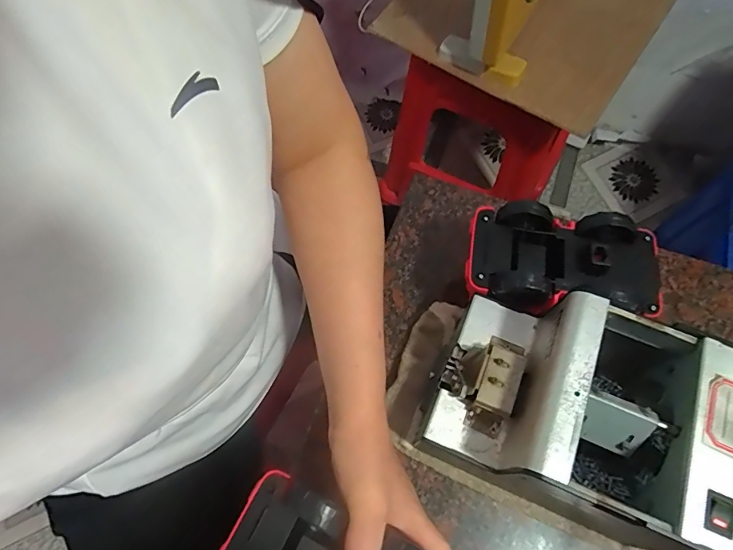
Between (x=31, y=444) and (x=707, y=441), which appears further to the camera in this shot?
(x=707, y=441)

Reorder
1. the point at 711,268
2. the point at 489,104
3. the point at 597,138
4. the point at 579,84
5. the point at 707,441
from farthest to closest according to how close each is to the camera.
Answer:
1. the point at 597,138
2. the point at 579,84
3. the point at 489,104
4. the point at 711,268
5. the point at 707,441

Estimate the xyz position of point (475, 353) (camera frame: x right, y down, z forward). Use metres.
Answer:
(0.081, 0.059, 0.334)

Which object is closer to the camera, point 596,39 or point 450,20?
point 596,39

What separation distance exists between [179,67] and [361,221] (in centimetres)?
17.8

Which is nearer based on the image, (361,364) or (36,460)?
(36,460)

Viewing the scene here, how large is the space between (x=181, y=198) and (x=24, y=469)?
12.8cm

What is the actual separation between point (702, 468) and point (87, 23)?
0.357 metres

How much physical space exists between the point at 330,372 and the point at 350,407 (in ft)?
0.101

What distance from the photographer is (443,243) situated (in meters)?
0.477

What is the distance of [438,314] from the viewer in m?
0.422

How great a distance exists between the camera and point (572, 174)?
53.47 inches

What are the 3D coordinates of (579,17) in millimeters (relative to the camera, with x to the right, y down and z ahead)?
(380, -461, 800)

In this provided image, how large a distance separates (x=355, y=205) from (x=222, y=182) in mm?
144

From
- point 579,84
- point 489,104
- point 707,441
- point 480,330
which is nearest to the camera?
point 707,441

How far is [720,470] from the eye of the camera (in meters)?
0.247

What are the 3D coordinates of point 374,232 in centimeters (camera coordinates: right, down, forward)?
(0.6, -3.3, 34.5)

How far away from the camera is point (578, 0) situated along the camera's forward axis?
789 millimetres

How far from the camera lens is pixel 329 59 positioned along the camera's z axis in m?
0.306

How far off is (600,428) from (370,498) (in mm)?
154

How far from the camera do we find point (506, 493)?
0.370 m

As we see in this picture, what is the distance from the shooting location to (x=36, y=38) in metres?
0.145

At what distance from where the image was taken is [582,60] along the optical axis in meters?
0.833
